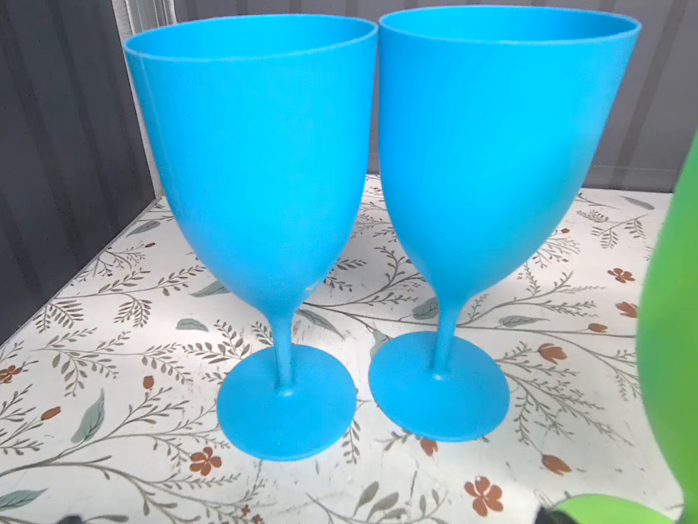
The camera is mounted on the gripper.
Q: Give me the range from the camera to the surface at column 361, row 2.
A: around 45.3 centimetres
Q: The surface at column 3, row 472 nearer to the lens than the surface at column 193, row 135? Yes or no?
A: no
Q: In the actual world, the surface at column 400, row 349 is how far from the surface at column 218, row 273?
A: around 13.5 centimetres
